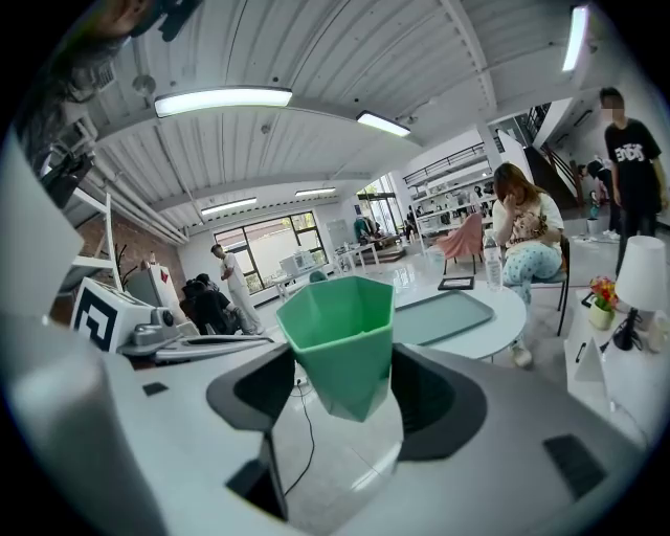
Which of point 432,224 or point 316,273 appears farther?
point 432,224

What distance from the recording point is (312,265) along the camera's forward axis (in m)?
2.378

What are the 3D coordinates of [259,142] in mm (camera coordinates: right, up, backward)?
(-1203, 1871, -1871)

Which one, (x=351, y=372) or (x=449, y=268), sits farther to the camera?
(x=449, y=268)

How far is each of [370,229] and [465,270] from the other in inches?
130.25

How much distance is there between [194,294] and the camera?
1453 millimetres

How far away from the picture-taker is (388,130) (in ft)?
6.488

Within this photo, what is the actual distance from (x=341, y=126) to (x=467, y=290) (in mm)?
2875

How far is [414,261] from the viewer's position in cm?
362.7

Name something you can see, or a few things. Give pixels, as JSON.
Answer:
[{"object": "faceted plastic cup", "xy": [339, 334]}]

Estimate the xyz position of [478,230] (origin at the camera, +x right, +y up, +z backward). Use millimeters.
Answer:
(1923, 502, -1737)

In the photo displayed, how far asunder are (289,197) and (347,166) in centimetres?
187.9

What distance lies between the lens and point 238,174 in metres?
2.403

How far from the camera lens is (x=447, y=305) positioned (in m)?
0.504

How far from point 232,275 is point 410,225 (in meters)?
4.909

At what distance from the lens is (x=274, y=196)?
3.908 meters

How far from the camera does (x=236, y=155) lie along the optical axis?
1.910 m

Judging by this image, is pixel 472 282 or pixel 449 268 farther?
pixel 449 268
